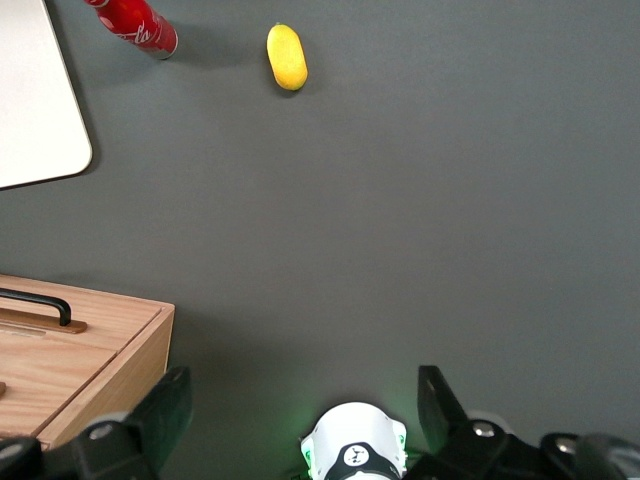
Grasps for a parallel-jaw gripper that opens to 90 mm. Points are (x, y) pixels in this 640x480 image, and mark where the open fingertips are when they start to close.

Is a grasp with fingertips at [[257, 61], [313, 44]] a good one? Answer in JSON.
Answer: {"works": true}

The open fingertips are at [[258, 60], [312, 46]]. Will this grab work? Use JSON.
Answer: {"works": true}

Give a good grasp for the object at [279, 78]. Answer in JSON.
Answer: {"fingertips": [[263, 65], [310, 53]]}

